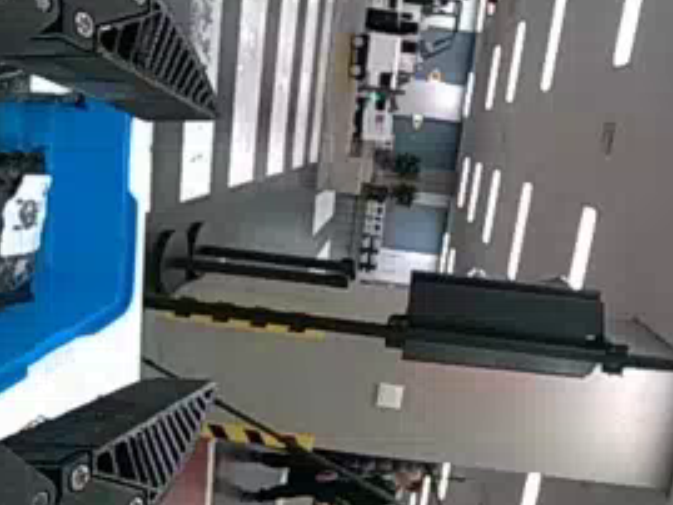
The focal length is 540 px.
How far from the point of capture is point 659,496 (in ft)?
8.903

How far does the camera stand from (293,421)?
2.819 metres

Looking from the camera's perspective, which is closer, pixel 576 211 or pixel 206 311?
pixel 206 311

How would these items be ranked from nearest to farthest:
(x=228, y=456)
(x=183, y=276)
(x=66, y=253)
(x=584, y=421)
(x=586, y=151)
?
(x=66, y=253)
(x=584, y=421)
(x=183, y=276)
(x=228, y=456)
(x=586, y=151)

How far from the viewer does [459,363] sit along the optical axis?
193.5 centimetres

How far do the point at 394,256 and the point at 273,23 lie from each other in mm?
5323

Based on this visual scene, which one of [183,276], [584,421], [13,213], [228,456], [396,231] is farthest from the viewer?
[396,231]

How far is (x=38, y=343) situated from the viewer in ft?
1.542

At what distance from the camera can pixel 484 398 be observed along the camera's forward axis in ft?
8.742

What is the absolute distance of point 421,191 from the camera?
864.6 centimetres

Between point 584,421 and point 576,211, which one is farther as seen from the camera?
point 576,211

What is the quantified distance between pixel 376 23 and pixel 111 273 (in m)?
6.934

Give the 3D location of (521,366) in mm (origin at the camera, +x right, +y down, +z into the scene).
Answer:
(674, 415, 1903)

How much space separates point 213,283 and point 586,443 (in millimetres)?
2118

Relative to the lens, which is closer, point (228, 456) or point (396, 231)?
point (228, 456)

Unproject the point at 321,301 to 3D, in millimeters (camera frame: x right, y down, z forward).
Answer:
(-69, 258, 2902)

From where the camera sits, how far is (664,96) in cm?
325.4

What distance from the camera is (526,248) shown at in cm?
626.6

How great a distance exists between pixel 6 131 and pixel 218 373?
8.088 ft

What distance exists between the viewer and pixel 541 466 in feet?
8.801

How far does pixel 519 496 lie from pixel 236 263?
402.8 centimetres

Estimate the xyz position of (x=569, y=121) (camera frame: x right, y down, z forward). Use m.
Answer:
(2.348, -1.332, 5.207)

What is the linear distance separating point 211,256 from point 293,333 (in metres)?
0.671
